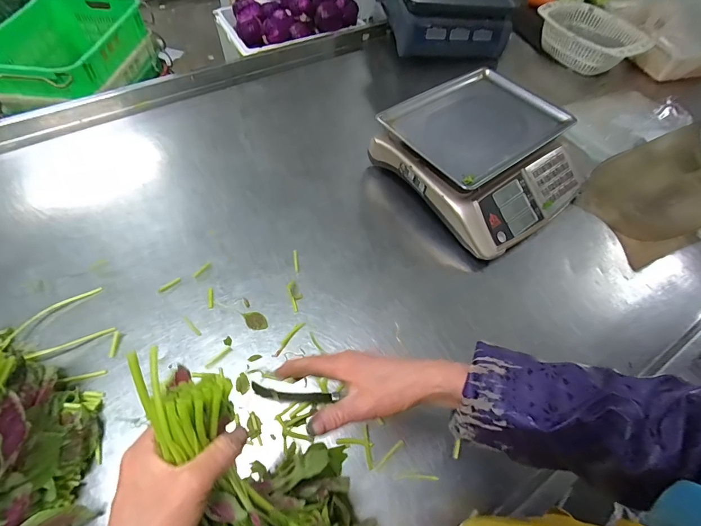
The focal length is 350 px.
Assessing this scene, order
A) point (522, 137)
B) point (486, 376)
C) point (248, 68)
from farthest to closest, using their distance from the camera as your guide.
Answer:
1. point (248, 68)
2. point (522, 137)
3. point (486, 376)

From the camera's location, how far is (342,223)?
2.175ft

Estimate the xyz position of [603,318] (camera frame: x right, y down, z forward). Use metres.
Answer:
(0.429, 0.094, 0.593)

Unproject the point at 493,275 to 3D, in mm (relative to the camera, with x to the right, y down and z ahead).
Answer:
(256, 22, 627)

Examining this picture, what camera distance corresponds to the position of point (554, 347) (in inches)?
23.13

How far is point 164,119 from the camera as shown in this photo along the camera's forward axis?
2.649 feet

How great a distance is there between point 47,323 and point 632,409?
2.419 ft

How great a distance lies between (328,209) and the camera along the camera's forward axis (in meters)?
0.677

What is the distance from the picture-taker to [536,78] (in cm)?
108.4

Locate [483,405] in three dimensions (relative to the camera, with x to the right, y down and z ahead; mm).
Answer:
(108, 116, 284)

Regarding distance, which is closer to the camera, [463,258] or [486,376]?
[486,376]

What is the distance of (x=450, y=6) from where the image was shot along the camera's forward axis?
3.430ft

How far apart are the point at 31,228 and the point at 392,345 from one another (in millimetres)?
675

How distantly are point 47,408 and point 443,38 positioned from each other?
1.140 m

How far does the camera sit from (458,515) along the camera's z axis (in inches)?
17.10

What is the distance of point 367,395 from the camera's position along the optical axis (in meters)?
0.296

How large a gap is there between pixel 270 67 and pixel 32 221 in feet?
2.136

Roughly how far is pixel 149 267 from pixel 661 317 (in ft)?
2.917

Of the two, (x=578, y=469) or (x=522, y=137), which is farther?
(x=522, y=137)

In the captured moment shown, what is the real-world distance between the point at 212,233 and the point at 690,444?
0.663 meters

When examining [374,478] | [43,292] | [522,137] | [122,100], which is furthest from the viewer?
[122,100]

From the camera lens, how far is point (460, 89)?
74.6cm
